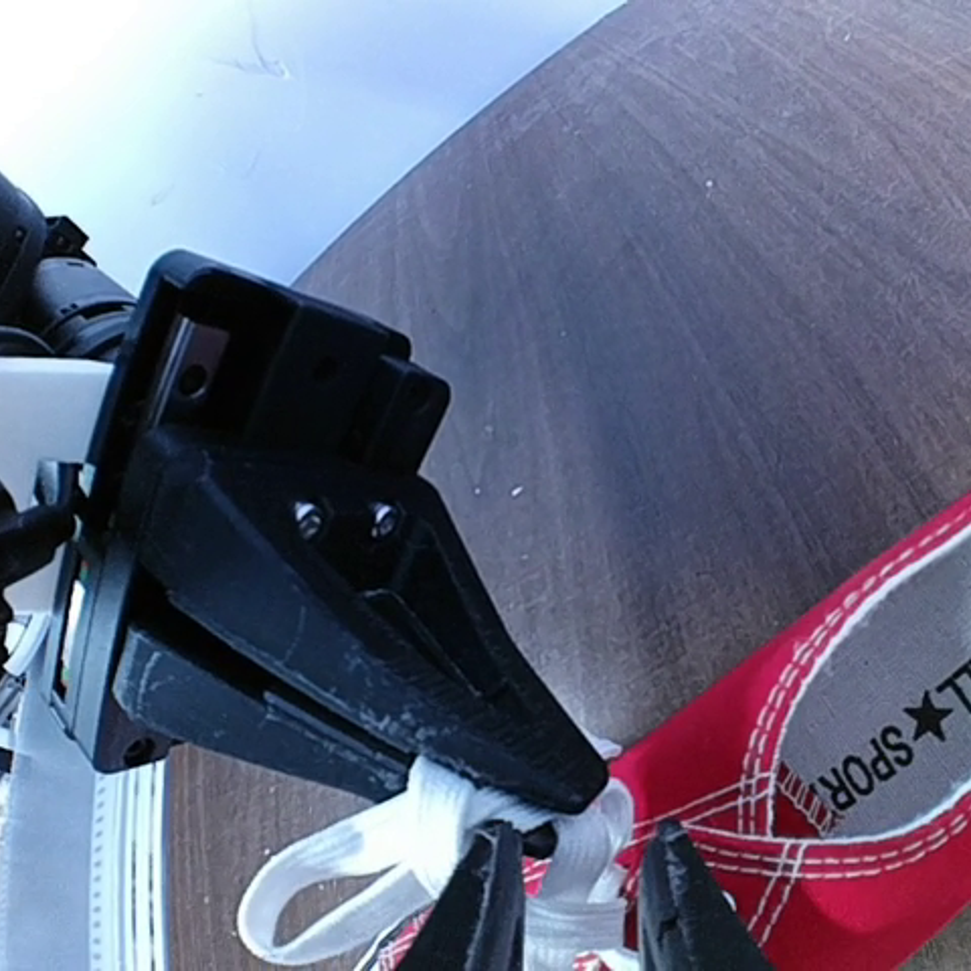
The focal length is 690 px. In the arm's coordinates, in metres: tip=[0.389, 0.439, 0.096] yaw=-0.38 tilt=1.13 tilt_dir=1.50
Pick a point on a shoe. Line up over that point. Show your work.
Shoe: pixel (866, 773)
Going straight down, the gripper lands at: (579, 849)
Error right in the picture ≈ 0.033 m
Error up in the picture ≈ 0.013 m
Picture right, in the arm's axes = (cos(yaw), sin(yaw)) = (cos(-0.38), sin(-0.38)) = (0.929, -0.371)
Picture up, in the arm's axes = (-sin(yaw), cos(yaw)) = (0.371, 0.929)
Move = error right * picture right + error up * picture up = 0.033 * (0.929, -0.371) + 0.013 * (0.371, 0.929) = (0.035, 0.000) m
New position = tip + move = (0.389, 0.439) + (0.035, 0.000) = (0.424, 0.439) m
Distance to move = sqrt(0.035^2 + 0.000^2) = 0.035 m
Lined up before the move (within 0.02 m)? 0.035 >= 0.02, so no
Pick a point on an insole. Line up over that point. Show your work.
Insole: pixel (915, 698)
Going straight down, the gripper lands at: (579, 849)
Error right in the picture ≈ 0.046 m
Error up in the picture ≈ 0.026 m
Picture right, in the arm's axes = (cos(yaw), sin(yaw)) = (cos(-0.38), sin(-0.38)) = (0.929, -0.371)
Picture up, in the arm's axes = (-sin(yaw), cos(yaw)) = (0.371, 0.929)
Move = error right * picture right + error up * picture up = 0.046 * (0.929, -0.371) + 0.026 * (0.371, 0.929) = (0.052, 0.007) m
New position = tip + move = (0.389, 0.439) + (0.052, 0.007) = (0.441, 0.446) m
Distance to move = sqrt(0.052^2 + 0.007^2) = 0.052 m
Lined up before the move (within 0.02 m)? 0.052 >= 0.02, so no
